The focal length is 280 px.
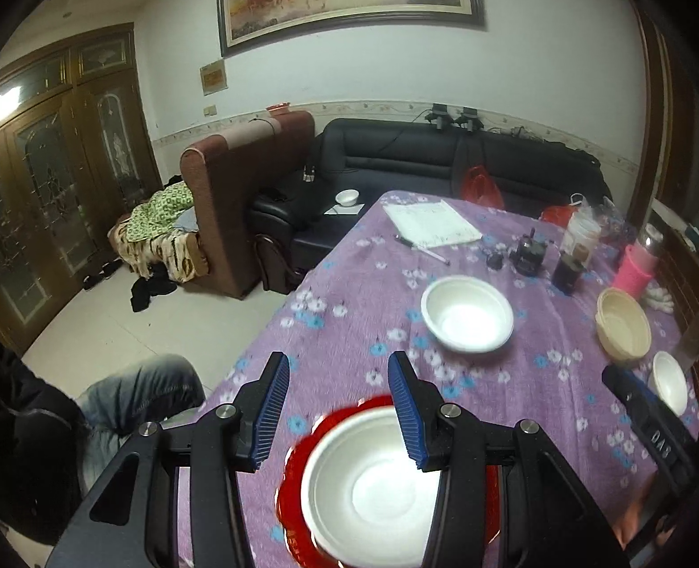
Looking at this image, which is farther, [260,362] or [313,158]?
[313,158]

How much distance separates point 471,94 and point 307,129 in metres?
1.071

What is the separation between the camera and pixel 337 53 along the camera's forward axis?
4.307 feet

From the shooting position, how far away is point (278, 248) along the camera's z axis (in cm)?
136.9

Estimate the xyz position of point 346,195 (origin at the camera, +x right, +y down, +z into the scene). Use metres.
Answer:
(-0.016, -0.496, 1.489)

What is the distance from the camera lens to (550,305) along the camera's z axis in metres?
0.385

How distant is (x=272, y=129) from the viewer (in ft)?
4.264

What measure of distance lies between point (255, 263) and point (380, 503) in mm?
1483

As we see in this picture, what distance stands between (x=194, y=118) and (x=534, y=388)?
2937mm

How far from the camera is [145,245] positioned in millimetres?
1520

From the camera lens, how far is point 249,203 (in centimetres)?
131.9

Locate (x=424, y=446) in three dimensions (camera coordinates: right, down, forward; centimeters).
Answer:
(2.2, 4.6, 6.7)

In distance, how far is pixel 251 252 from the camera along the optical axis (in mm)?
1465

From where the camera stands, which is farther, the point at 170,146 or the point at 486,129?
the point at 170,146

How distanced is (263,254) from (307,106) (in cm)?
112.0

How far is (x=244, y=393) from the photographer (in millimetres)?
85

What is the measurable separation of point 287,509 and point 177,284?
6.308 ft

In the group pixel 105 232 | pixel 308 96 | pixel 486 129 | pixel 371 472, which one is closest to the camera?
pixel 371 472

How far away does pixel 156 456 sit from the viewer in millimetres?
50

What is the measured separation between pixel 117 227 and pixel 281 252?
168.0 cm

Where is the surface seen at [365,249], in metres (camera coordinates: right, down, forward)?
(0.030, -0.066, 0.520)

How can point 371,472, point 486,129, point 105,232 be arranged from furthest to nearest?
point 105,232
point 486,129
point 371,472

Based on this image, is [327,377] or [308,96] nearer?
[327,377]
